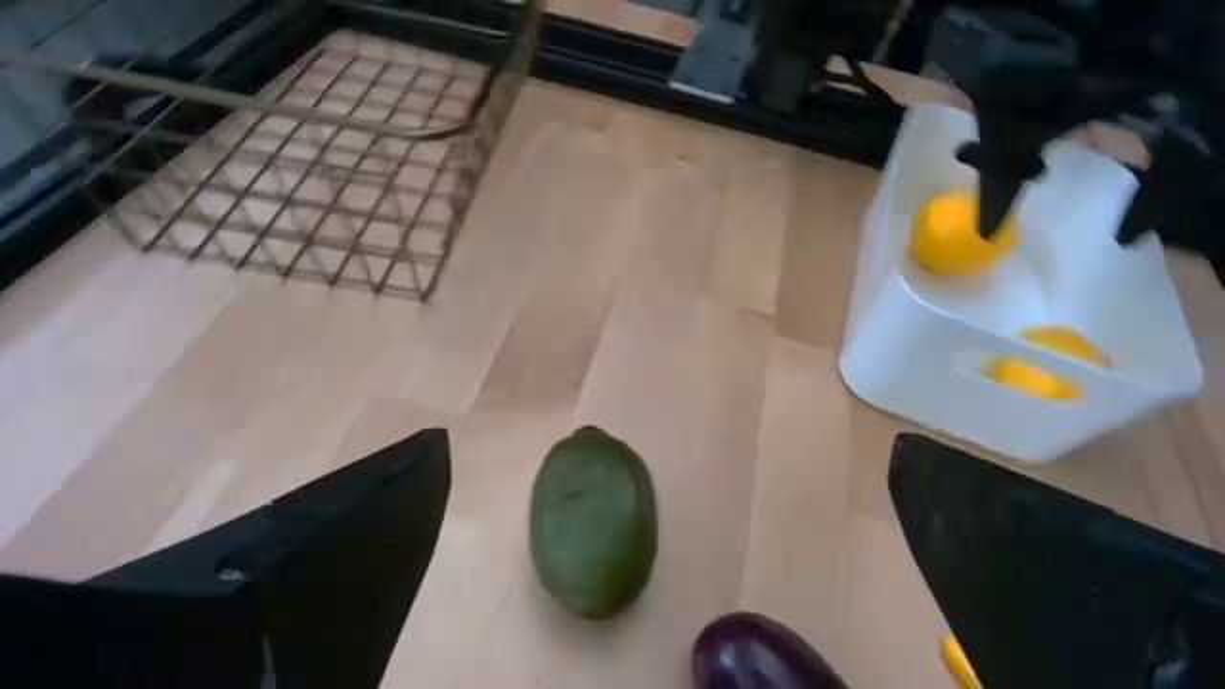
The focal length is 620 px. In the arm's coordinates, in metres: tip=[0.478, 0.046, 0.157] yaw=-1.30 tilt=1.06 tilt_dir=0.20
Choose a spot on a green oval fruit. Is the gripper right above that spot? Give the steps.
Green oval fruit: at (596, 521)
Going straight down, the gripper lands at: (591, 682)
Gap right in the image ≈ -0.003 m
Gap up in the image ≈ 0.044 m
Image right, in the arm's axes = (cos(yaw), sin(yaw)) = (cos(-1.30), sin(-1.30)) = (0.267, -0.964)
Image up, in the arm's axes = (-sin(yaw), cos(yaw)) = (0.964, 0.267)
Move = gap right · image right + gap up · image up = -0.003 · (0.267, -0.964) + 0.044 · (0.964, 0.267) = (0.042, 0.015) m
Target = tip + move = (0.478, 0.046) + (0.042, 0.015) = (0.520, 0.061) m
Length of the move = √(0.042² + 0.015²) = 0.045 m
Lined up (within 0.02 m)? 0.045 ≥ 0.02, so no
